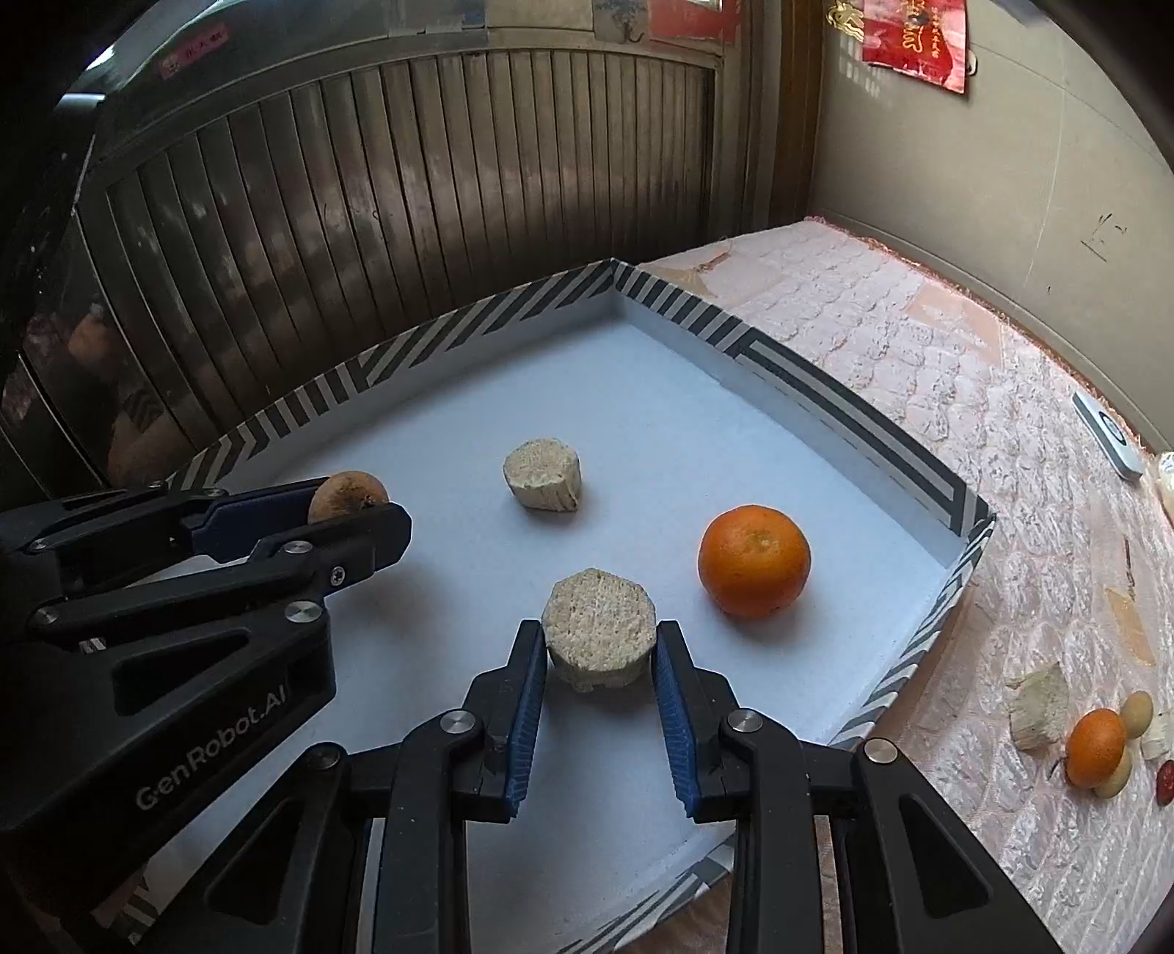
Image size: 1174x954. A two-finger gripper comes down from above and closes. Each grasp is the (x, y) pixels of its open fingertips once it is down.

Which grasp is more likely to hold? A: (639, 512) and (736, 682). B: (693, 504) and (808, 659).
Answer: B

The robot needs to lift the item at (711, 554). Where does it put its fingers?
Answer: [[669, 539], [821, 618]]

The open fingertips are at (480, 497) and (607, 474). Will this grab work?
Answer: Yes

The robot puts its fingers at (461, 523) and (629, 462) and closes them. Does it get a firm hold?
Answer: Yes

